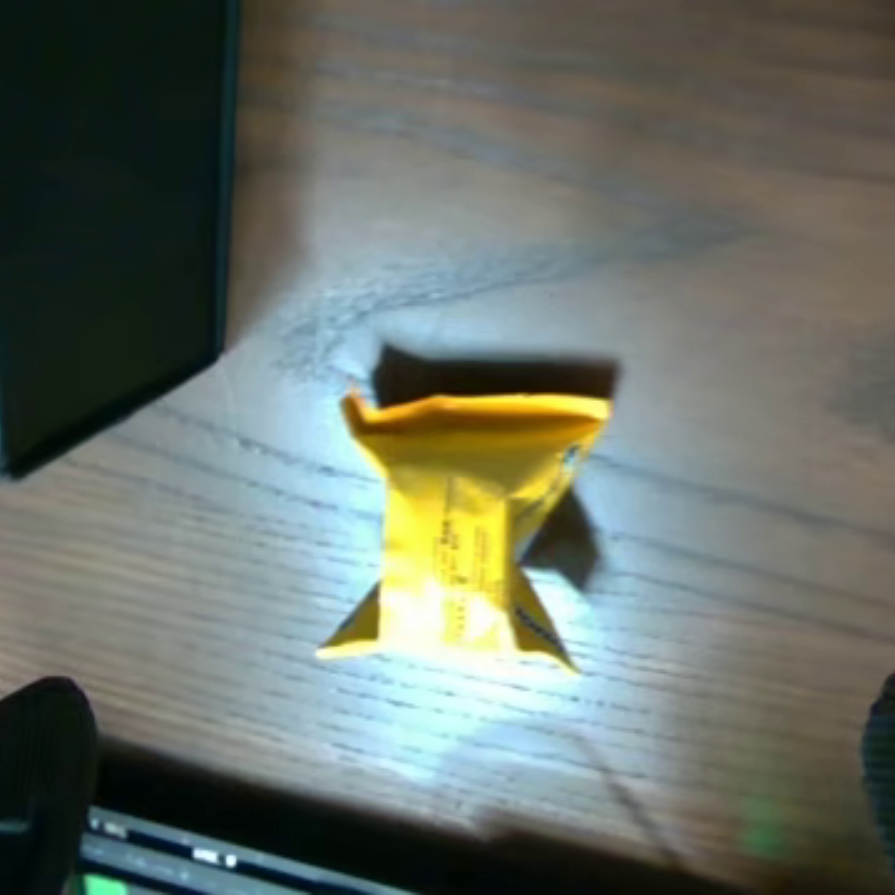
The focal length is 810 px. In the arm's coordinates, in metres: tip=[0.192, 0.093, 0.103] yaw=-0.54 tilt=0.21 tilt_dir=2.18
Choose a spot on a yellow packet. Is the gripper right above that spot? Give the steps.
Yellow packet: pixel (478, 458)
Spot straight below the gripper: (549, 454)
Error right in the image ≈ -0.016 m
Error up in the image ≈ -0.001 m
Image right, in the arm's axes = (cos(yaw), sin(yaw)) = (cos(-0.54), sin(-0.54)) = (0.858, -0.514)
Image up, in the arm's axes = (-sin(yaw), cos(yaw)) = (0.514, 0.858)
Move = error right × image right + error up × image up = -0.016 × (0.858, -0.514) + (-0.001) × (0.514, 0.858) = (-0.014, 0.007) m
Goal = tip + move = (0.192, 0.093) + (-0.014, 0.007) = (0.178, 0.100) m
Distance to move = √((-0.014)² + 0.007²) = 0.016 m
Lined up (within 0.02 m)? 0.016 < 0.02, so yes
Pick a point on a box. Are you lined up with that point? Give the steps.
Box: pixel (95, 78)
Spot straight below the gripper: (549, 454)
Error right in the image ≈ -0.080 m
Error up in the image ≈ 0.077 m
Image right, in the arm's axes = (cos(yaw), sin(yaw)) = (cos(-0.54), sin(-0.54)) = (0.858, -0.514)
Image up, in the arm's axes = (-sin(yaw), cos(yaw)) = (0.514, 0.858)
Move = error right × image right + error up × image up = -0.080 × (0.858, -0.514) + 0.077 × (0.514, 0.858) = (-0.029, 0.107) m
Goal = tip + move = (0.192, 0.093) + (-0.029, 0.107) = (0.163, 0.200) m
Distance to move = √((-0.029)² + 0.107²) = 0.111 m
Lined up (within 0.02 m)? 0.111 ≥ 0.02, so no
